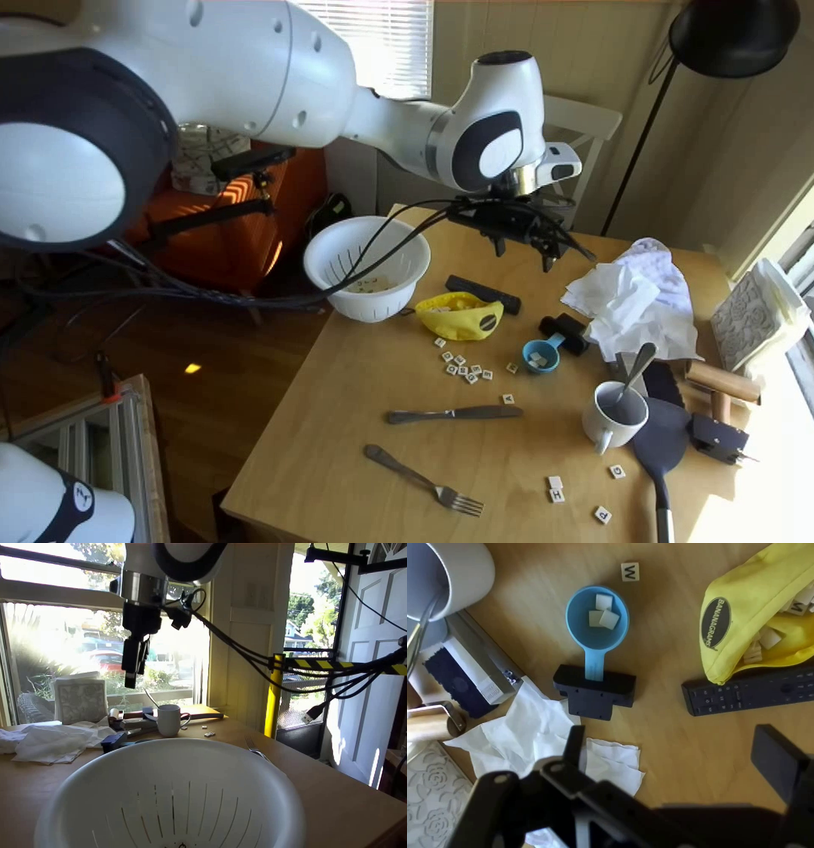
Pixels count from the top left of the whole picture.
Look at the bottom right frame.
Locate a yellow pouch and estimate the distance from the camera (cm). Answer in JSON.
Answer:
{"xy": [746, 598], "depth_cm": 29.3}

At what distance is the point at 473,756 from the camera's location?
1.667 ft

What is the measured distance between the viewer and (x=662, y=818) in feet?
0.260

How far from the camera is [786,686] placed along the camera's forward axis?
33.9 centimetres

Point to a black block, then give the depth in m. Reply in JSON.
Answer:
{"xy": [594, 695], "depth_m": 0.368}

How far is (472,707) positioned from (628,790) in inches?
10.52

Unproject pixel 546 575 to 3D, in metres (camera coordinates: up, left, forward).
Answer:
(0.138, 0.073, 0.360)

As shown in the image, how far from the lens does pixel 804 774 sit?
0.103 m

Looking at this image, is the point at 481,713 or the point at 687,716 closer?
the point at 687,716

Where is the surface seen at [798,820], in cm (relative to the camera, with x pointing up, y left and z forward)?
(-3.2, -4.8, 7.9)

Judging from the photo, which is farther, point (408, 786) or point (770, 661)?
point (408, 786)

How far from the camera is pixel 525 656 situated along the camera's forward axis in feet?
1.377

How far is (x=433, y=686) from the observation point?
461 mm

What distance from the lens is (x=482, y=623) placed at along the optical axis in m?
0.408

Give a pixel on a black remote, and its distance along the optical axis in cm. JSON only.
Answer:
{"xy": [767, 687], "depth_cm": 34.5}

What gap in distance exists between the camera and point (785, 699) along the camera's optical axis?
347 millimetres

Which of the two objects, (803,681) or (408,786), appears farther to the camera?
(408,786)

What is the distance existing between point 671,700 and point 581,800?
328 millimetres

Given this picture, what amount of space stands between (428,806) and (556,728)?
0.242 m

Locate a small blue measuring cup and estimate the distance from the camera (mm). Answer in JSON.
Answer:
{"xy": [597, 639], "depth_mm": 357}

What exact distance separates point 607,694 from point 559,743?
0.141 meters
